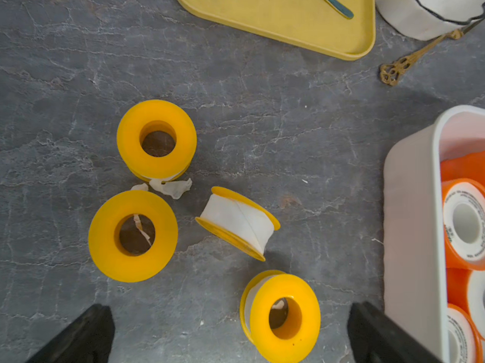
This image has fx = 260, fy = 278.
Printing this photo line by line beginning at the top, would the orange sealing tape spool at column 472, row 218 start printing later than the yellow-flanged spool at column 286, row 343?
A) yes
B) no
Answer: B
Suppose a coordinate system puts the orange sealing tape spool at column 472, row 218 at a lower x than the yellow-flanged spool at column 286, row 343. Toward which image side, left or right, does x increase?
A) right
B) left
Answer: B
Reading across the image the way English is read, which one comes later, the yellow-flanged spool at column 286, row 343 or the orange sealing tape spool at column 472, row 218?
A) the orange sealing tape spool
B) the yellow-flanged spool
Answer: A
